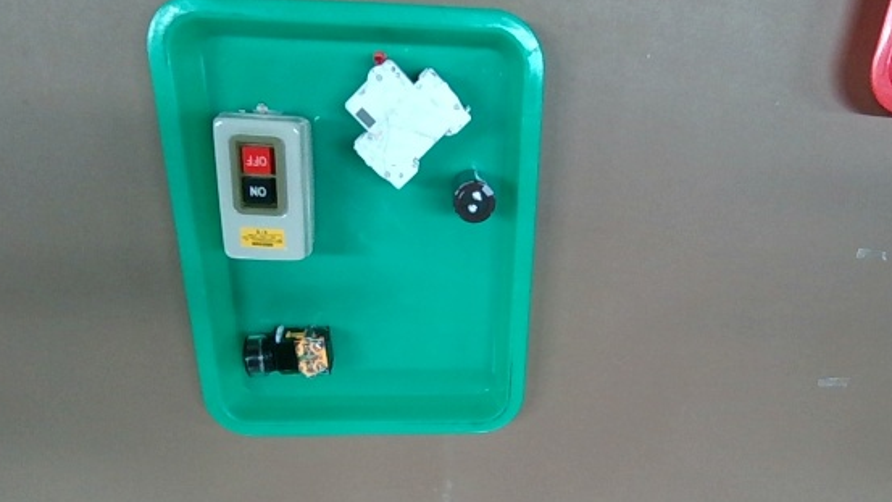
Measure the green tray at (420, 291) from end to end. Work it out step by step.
True size ≈ 33.5 cm
Endpoints: (328, 434), (348, 1)
Size in the image = √((348 − 328)² + (434 − 1)²) = 433 px
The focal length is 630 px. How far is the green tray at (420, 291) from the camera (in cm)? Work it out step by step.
Distance = focal length × true size / size in the image = 630 × 33.5 / 433 = 48.7 cm
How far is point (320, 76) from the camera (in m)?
0.446
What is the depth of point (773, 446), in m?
0.617
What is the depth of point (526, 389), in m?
0.566
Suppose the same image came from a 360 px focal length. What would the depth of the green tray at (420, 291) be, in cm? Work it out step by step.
Distance = focal length × true size / size in the image = 360 × 33.5 / 433 = 27.9 cm
